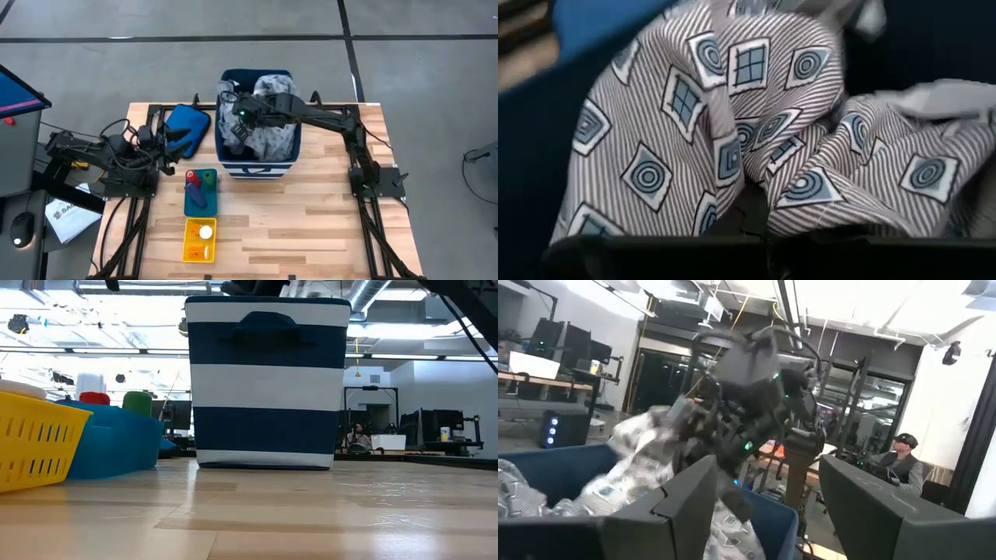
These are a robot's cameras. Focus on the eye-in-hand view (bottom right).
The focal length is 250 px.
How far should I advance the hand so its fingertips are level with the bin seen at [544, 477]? About 23.1 cm.
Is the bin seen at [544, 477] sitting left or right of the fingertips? Left.
